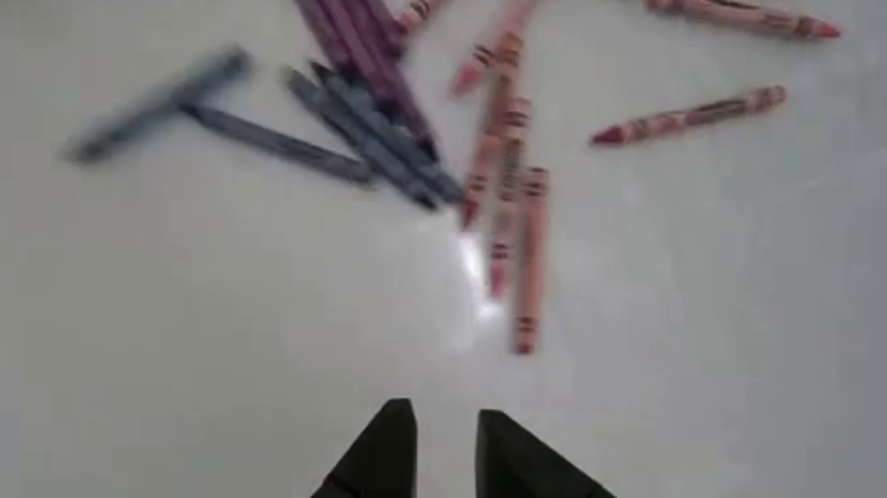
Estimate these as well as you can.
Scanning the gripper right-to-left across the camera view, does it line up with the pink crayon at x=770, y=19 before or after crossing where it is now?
before
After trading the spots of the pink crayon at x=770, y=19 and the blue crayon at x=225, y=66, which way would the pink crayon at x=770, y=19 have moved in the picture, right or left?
left
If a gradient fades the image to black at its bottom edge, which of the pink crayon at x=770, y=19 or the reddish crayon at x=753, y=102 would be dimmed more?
the reddish crayon
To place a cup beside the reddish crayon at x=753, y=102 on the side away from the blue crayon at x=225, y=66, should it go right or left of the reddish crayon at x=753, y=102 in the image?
right
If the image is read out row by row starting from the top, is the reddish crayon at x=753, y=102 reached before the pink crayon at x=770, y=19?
no
